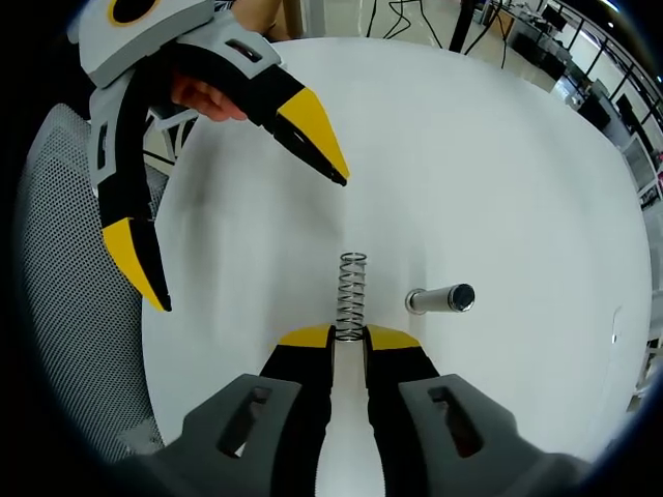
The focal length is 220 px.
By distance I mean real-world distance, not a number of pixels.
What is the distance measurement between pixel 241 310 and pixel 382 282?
9.3 centimetres

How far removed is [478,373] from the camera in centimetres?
11.1

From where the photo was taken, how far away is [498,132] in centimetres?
18.7

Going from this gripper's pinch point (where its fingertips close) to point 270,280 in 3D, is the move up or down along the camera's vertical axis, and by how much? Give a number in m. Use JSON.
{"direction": "up", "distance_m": 0.036}

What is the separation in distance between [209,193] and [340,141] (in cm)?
11.9

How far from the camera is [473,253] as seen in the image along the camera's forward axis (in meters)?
0.143

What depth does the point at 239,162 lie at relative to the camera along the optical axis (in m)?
0.170

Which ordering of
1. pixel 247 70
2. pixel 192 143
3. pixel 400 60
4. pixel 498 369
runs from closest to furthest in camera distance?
pixel 247 70, pixel 498 369, pixel 192 143, pixel 400 60

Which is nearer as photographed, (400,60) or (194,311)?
(194,311)

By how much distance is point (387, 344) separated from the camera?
0.290 feet

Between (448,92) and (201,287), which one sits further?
(448,92)

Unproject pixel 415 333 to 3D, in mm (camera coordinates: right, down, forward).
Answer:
(49, 59, 124)

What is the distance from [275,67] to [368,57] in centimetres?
23.8

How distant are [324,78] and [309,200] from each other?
0.579 ft

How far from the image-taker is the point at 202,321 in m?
0.124

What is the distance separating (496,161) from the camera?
17.3 centimetres

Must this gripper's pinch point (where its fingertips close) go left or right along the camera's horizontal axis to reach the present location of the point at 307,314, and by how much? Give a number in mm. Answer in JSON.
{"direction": "left", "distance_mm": 23}

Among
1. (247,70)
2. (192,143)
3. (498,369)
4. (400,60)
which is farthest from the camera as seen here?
(400,60)

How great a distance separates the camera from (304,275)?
13.7 centimetres

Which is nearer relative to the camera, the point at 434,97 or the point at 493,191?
the point at 493,191

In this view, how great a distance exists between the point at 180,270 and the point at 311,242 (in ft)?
0.346

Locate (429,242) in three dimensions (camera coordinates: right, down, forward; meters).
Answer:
(0.063, 0.002, 0.145)

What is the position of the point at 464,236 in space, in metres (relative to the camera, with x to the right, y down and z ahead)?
(0.095, -0.003, 0.147)

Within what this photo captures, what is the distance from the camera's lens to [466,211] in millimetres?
154

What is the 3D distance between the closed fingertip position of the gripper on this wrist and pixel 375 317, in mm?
24

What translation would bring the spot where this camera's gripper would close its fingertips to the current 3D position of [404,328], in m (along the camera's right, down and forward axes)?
(0.037, -0.006, 0.000)

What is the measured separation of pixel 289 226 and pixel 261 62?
0.106 metres
